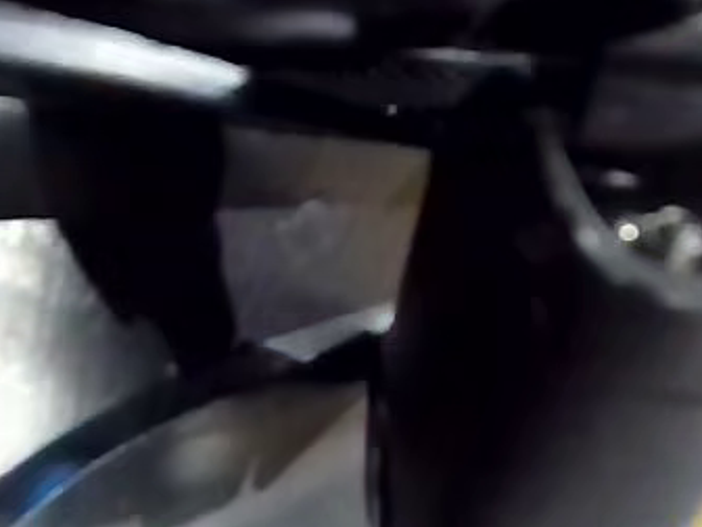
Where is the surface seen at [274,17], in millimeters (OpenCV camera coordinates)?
(-7, -21, 52)

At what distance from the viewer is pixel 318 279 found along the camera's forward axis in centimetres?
7.8

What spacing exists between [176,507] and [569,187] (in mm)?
68

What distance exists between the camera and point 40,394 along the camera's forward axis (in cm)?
6.4

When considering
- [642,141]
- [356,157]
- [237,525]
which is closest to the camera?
[642,141]

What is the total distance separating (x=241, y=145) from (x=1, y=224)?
0.079 feet

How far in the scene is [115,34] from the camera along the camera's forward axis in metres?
0.050

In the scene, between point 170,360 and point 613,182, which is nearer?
point 613,182

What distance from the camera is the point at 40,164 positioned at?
0.054m

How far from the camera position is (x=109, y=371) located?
0.224 feet

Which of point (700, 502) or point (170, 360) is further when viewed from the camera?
point (170, 360)

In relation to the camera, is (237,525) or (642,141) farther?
(237,525)

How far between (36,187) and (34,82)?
0.034ft

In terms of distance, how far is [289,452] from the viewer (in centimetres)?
9.0

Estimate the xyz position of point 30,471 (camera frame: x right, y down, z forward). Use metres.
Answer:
(-0.035, 0.023, 0.066)

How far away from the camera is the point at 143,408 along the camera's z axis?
73 millimetres

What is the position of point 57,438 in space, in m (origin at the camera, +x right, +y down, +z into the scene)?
(-0.033, 0.019, 0.067)

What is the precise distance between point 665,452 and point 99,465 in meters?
0.059

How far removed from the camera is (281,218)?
0.070 metres

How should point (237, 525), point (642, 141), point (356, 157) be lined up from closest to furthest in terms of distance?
point (642, 141), point (356, 157), point (237, 525)

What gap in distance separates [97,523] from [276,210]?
4.6 centimetres

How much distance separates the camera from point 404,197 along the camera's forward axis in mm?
76

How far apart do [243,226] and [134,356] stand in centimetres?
2.0
